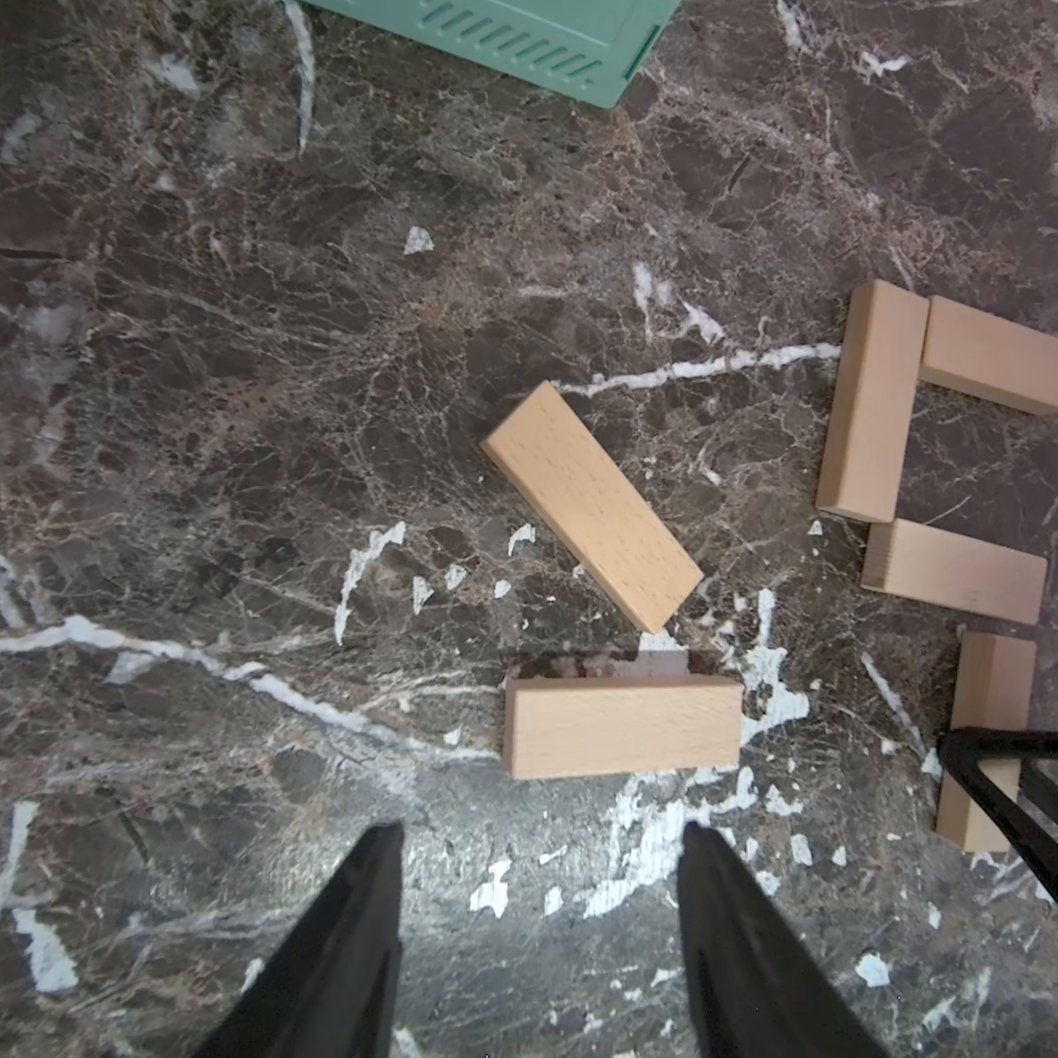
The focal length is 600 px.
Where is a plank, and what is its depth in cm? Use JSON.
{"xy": [547, 452], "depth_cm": 20.6}
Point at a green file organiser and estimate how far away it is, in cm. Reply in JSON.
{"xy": [571, 39], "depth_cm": 19.4}
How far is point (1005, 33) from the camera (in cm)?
28.0
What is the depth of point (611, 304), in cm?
22.6
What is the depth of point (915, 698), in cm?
27.1
